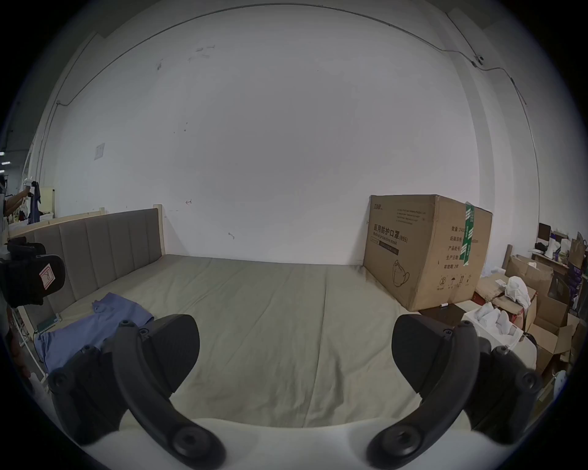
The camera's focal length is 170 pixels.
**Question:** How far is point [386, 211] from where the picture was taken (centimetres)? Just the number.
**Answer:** 89.9

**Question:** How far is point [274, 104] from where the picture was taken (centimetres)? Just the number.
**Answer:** 95.9

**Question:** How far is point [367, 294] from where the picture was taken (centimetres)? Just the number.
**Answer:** 75.2

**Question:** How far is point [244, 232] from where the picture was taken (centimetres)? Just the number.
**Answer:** 112.8

